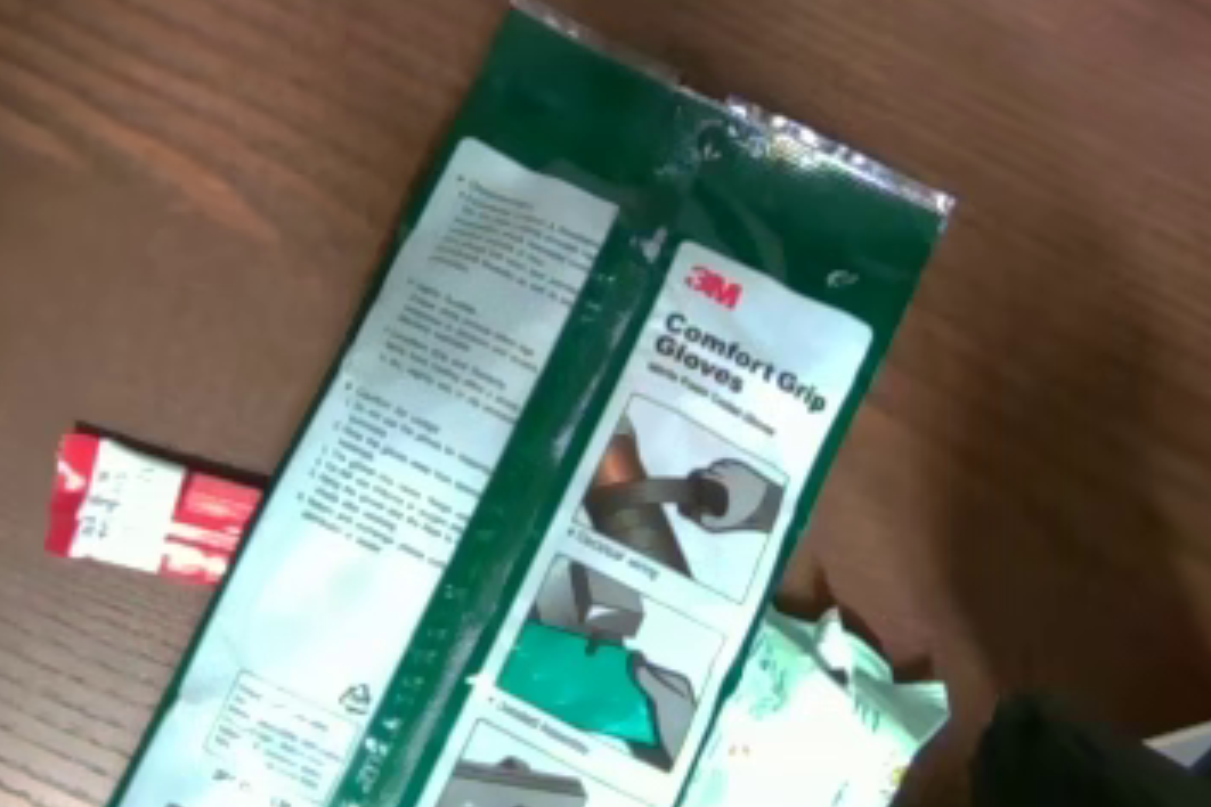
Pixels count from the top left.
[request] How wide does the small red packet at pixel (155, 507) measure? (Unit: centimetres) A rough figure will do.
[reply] 3
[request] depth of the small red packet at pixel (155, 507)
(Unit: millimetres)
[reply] 304
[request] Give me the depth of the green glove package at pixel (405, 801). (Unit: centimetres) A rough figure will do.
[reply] 28
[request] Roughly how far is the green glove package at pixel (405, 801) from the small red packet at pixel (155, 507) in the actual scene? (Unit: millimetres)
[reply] 102
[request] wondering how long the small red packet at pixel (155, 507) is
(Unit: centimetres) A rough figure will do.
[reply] 5
